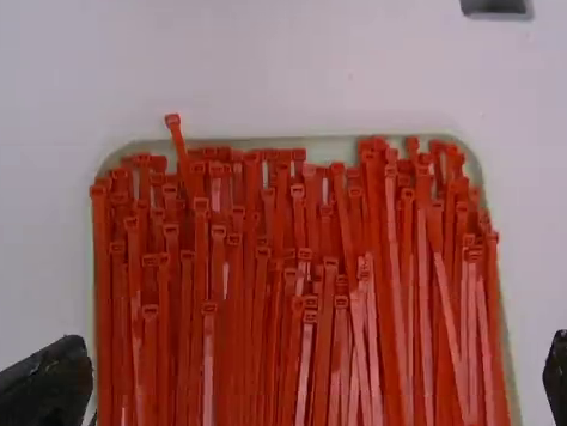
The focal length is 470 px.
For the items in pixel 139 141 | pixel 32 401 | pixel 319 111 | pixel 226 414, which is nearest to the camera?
pixel 32 401

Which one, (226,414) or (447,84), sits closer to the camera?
(226,414)

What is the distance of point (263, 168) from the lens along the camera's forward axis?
12.44 inches

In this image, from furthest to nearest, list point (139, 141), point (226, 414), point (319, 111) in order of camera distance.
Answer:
point (319, 111) → point (139, 141) → point (226, 414)

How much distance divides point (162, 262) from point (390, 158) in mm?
162

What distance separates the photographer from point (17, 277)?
0.941ft

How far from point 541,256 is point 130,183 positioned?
29.2 cm

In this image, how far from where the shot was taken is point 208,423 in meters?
0.278

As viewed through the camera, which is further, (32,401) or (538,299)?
(538,299)

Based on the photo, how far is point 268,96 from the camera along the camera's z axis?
0.328 m

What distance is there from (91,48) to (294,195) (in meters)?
0.170

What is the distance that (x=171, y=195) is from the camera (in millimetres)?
299

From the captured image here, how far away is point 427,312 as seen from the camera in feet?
1.008

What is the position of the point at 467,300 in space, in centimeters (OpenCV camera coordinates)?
(12.5, 6.0, 31.1)

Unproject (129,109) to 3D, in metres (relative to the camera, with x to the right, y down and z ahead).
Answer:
(-0.101, -0.069, 0.313)

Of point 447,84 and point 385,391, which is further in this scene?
point 447,84

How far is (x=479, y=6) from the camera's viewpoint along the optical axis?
37.9 centimetres

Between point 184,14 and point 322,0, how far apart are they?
4.08 inches

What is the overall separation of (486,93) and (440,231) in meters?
0.125

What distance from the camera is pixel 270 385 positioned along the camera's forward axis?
28.5cm

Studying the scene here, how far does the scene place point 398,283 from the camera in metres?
0.304

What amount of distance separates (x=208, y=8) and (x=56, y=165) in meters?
0.150

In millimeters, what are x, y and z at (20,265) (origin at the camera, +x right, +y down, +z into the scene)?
(-155, 30, 288)
